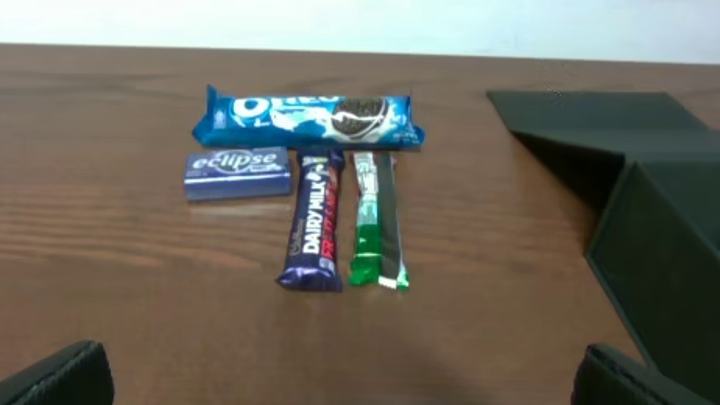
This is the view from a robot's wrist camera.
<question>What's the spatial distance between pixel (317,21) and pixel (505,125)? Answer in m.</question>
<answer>roughly 0.269 meters</answer>
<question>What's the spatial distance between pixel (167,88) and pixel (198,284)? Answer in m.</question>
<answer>roughly 0.284 meters</answer>
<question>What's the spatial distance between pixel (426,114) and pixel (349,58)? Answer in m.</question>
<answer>roughly 0.150 meters</answer>
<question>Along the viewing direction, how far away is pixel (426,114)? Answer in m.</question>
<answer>roughly 0.500 meters</answer>
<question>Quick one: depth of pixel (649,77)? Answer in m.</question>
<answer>roughly 0.598 meters</answer>
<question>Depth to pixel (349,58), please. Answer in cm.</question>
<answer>roughly 59.7 centimeters</answer>
